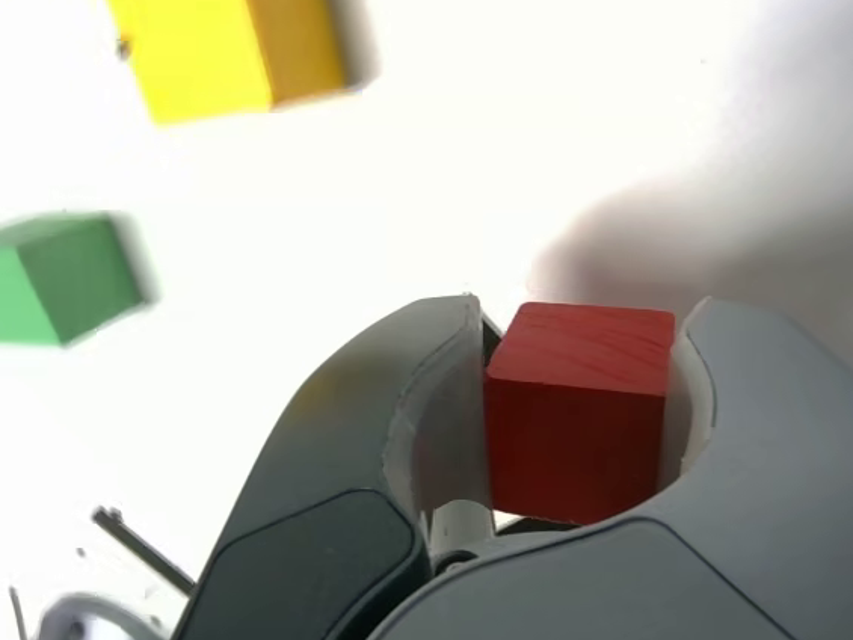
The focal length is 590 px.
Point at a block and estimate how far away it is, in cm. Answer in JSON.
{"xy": [68, 283], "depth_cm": 21.7}
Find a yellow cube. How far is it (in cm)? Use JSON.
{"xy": [213, 53], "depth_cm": 14.5}
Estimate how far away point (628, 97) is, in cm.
16.2
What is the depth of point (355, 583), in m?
0.064
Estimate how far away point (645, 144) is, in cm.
16.7
